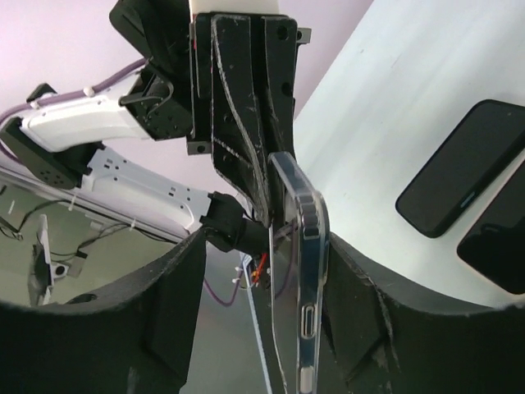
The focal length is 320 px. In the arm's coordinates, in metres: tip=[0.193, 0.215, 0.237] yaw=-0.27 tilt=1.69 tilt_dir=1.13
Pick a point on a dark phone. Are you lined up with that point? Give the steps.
Dark phone: at (487, 139)
Going straight down, the gripper lands at: (510, 361)
Error right in the picture ≈ 0.093 m, after correcting for the viewing angle (in raw pixels, the point is left of the landing spot)
Error up in the picture ≈ 0.174 m
Picture right, in the arm's axes = (cos(yaw), sin(yaw)) = (cos(-0.27), sin(-0.27)) = (0.964, -0.267)
Picture up, in the arm's axes = (-sin(yaw), cos(yaw)) = (0.267, 0.964)
Move = error right × picture right + error up × picture up = 0.093 × (0.964, -0.267) + 0.174 × (0.267, 0.964) = (0.136, 0.143) m
Goal = tip + move = (0.193, 0.215) + (0.136, 0.143) = (0.329, 0.358) m
Length of the move = √(0.136² + 0.143²) = 0.197 m
Lined up (within 0.02 m)? 0.197 ≥ 0.02, so no
